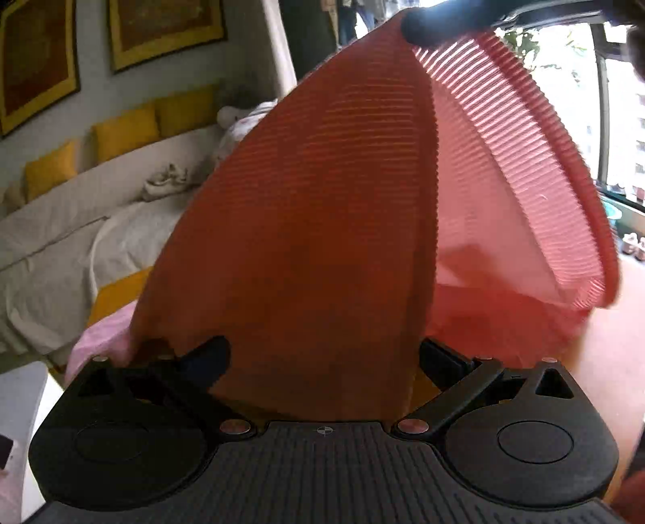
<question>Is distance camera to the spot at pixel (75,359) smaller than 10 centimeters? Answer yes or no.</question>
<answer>No</answer>
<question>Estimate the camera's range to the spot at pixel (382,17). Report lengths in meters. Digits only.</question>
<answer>1.662</answer>
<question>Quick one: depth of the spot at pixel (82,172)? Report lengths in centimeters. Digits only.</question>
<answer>121.3</answer>
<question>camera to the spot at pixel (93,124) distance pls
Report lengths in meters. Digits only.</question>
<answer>1.187</answer>
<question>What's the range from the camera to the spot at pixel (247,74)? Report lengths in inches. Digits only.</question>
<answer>51.0</answer>
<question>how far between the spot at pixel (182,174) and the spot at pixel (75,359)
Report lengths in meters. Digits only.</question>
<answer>1.208</answer>
